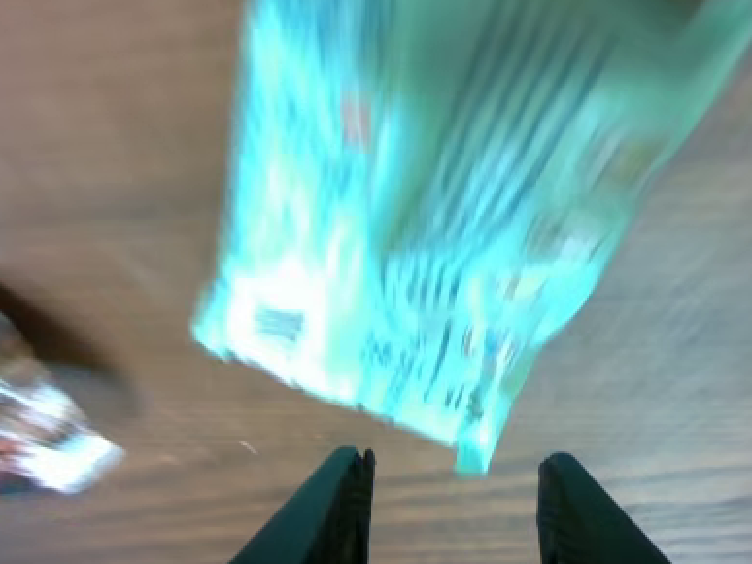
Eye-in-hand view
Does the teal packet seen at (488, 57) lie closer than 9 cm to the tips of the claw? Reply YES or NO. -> YES
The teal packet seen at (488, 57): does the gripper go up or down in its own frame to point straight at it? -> up
